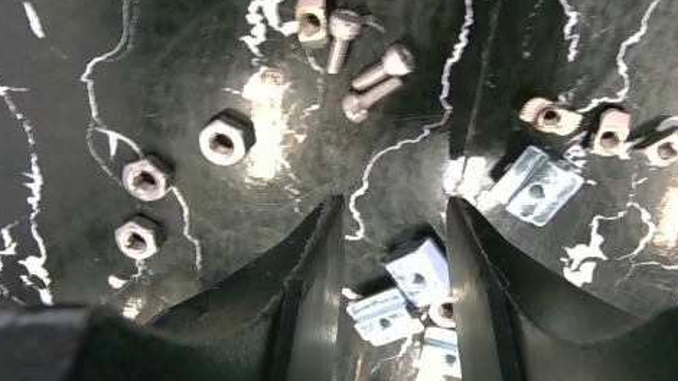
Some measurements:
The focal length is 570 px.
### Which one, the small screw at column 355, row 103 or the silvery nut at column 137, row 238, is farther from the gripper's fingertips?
the silvery nut

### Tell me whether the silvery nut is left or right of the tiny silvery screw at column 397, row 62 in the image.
left

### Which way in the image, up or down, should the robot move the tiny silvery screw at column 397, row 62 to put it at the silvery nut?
down

